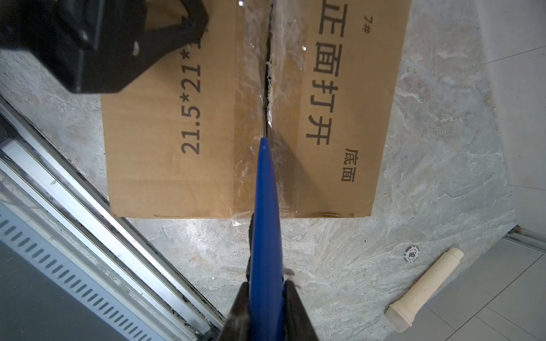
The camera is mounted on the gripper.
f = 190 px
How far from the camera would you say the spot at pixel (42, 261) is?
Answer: Around 286 millimetres
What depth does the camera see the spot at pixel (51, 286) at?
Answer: Around 295 millimetres
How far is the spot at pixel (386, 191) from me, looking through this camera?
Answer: Around 401 millimetres
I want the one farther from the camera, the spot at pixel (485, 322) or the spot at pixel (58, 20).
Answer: The spot at pixel (485, 322)
